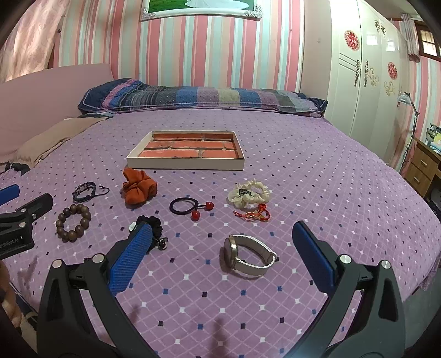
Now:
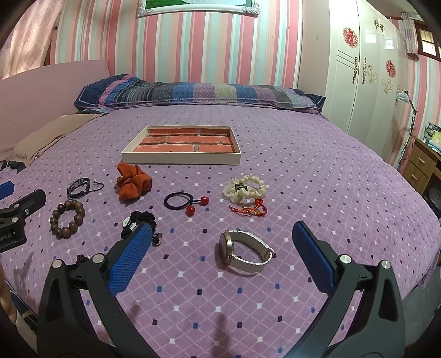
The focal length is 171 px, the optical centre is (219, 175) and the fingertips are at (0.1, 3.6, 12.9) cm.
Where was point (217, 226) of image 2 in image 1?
[222, 231]
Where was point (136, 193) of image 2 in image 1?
[142, 198]
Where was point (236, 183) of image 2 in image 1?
[240, 189]
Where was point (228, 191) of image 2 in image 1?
[232, 196]
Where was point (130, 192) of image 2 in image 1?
[136, 197]
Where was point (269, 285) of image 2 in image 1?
[272, 288]
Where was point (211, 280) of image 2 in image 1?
[216, 283]
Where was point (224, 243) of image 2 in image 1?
[229, 247]
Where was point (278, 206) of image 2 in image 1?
[281, 211]
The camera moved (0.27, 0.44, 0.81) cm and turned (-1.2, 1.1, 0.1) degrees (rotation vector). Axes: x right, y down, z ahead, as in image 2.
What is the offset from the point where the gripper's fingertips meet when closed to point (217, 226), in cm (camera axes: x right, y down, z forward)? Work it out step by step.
In image 1: (222, 231)
Lens distortion: small
With the camera's turn undone = (222, 231) rotated by (1.2, -1.1, -0.1) degrees = (219, 227)
Shift in x = 219 - 217 = 2 px, too small to triangulate
Estimated depth ≈ 27.3 cm
Right of the camera ≈ -0.4 cm
Down from the camera ≈ 8.5 cm
From the fingertips = (right, down, depth) - fingertips = (-0.4, 8.5, 27.3) - (0.1, 3.6, 12.9) = (-0.5, 4.9, 14.4) cm
If I closed now, would that point be between the fingertips? no
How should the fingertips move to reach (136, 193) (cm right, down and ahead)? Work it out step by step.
In image 1: (142, 198)
Lens distortion: small
With the camera's turn undone = (142, 198) rotated by (1.2, -1.1, -0.1) degrees = (138, 195)
Shift in x = 138 - 136 = 2 px, too small to triangulate
Estimated depth ≈ 30.2 cm
Right of the camera ≈ -16.1 cm
Down from the camera ≈ 3.6 cm
From the fingertips = (right, down, depth) - fingertips = (-16.1, 3.6, 30.2) - (0.1, 3.6, 12.9) = (-16.2, 0.0, 17.3) cm
If I closed now, would that point be between the fingertips? no
